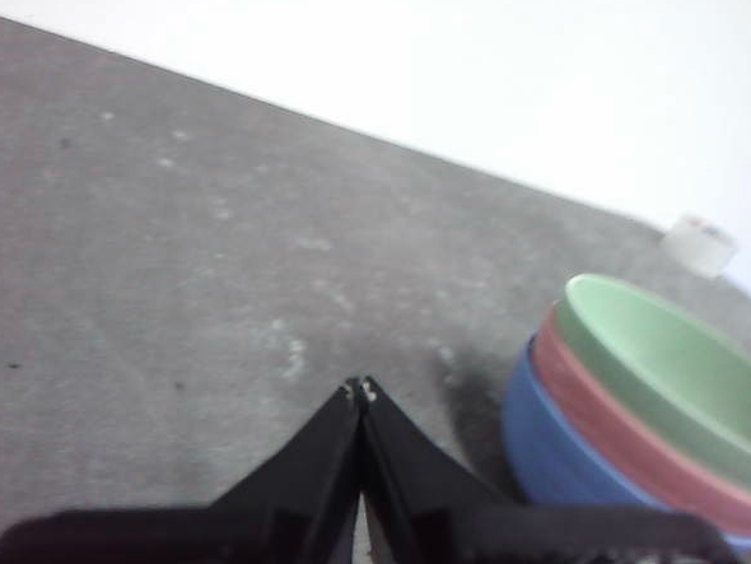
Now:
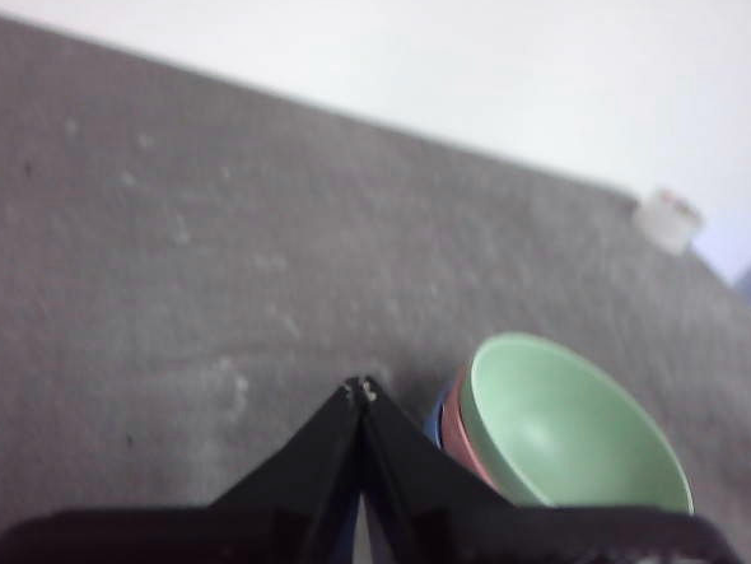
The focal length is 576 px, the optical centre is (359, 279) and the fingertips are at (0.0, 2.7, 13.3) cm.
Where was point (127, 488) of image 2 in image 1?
[181, 433]
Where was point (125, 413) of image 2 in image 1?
[174, 361]
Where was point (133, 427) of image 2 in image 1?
[183, 375]
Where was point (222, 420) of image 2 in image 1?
[279, 378]
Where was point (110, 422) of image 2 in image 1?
[158, 368]
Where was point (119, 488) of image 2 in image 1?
[171, 432]
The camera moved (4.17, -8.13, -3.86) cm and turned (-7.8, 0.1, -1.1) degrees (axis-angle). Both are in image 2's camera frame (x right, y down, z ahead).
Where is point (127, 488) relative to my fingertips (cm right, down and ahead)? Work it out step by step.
Same point in image 1: (181, 433)
Lens distortion: small
With the camera's turn undone = (181, 433) rotated by (7.8, -0.1, 1.1) degrees = (182, 348)
Disparity in y = 348 - 488 = -140 px
Pixels from centre = 348 - 279 = 69 px
Depth = (focal length × move down - pixels from centre × move ahead) / disparity = (576 × (-8.13) - 69 × (-3.86)) / (-140) = (-4682.88 - (-266.34)) / (-140) = -4416.54 / (-140) = 31.5 cm
Right of the camera ≈ -12.6 cm
Down from the camera ≈ 11.3 cm
From the fingertips = (right, down, depth) - fingertips = (-12.6, 11.3, 31.5) - (0.0, 2.7, 13.3) = (-12.6, 8.6, 18.2) cm
Between the fingers? no
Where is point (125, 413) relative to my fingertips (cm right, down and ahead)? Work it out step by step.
Same point in image 1: (174, 361)
Lens distortion: small
With the camera's turn undone = (174, 361) rotated by (7.8, -0.1, 1.1) degrees = (174, 279)
Disparity in y = 279 - 413 = -134 px
Pixels from centre = 279 - 279 = 0 px
Depth = (focal length × move down - pixels from centre × move ahead) / disparity = (576 × (-8.13) - 0 × (-3.86)) / (-134) = (-4682.88 - 0) / (-134) = -4682.88 / (-134) = 34.9 cm
Right of the camera = (x - centre x) × depth / focal length = (125 - 359) × 34.9 / 576 = -14.2 cm
Down from the camera = (y - centre y) × depth / focal length = (413 - 279) × 34.9 / 576 = 8.1 cm
From the fingertips = (right, down, depth) - fingertips = (-14.2, 8.1, 34.9) - (0.0, 2.7, 13.3) = (-14.2, 5.4, 21.6) cm
Between the fingers? no
